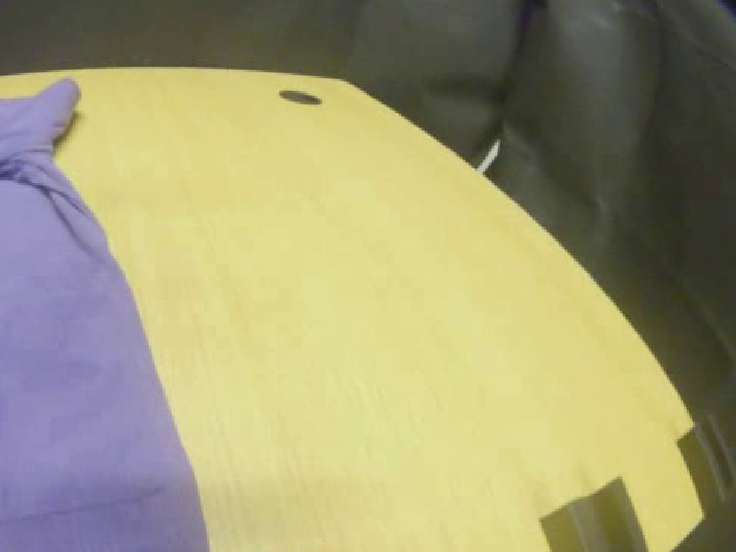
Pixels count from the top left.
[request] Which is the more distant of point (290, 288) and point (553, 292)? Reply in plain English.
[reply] It's point (553, 292).
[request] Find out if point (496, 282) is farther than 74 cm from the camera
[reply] No.
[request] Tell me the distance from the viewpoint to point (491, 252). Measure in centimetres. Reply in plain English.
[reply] It's about 40.9 cm away.
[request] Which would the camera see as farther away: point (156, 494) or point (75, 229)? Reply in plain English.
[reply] Looks like point (75, 229).
